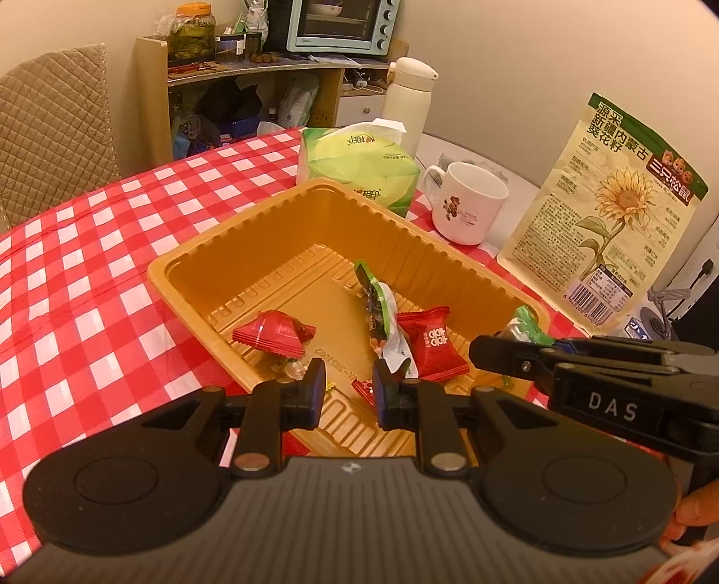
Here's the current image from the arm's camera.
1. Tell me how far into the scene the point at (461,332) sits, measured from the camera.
approximately 31.2cm
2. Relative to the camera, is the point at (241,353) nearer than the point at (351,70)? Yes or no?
yes
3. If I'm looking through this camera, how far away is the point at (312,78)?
approximately 103.4cm
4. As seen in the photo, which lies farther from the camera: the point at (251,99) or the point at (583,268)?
the point at (251,99)
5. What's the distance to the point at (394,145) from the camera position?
approximately 38.0cm
